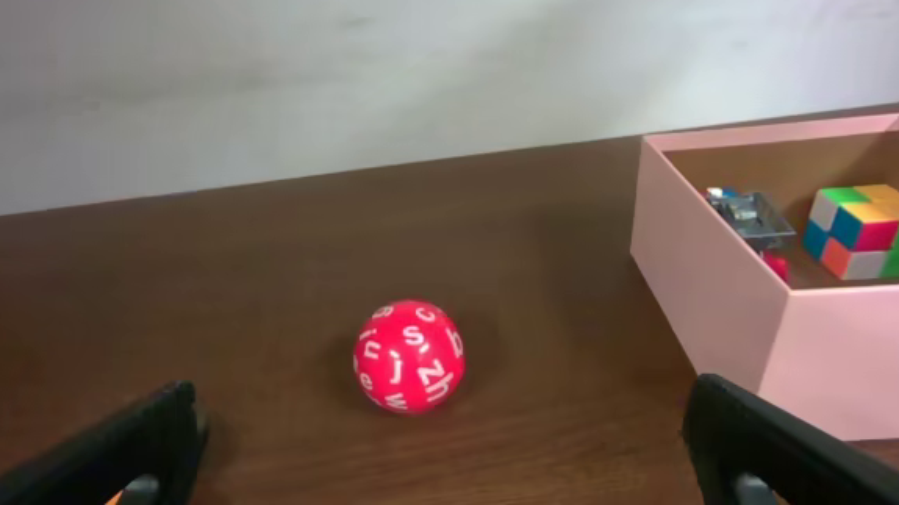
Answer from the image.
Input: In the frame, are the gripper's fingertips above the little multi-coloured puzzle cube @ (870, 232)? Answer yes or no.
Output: No.
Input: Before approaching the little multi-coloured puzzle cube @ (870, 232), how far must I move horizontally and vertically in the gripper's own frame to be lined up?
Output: 286 millimeters to the right, 82 millimeters down.
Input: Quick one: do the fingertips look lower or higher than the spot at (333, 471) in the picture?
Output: Higher.
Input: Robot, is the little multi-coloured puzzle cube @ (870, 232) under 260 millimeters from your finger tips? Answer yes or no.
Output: No.
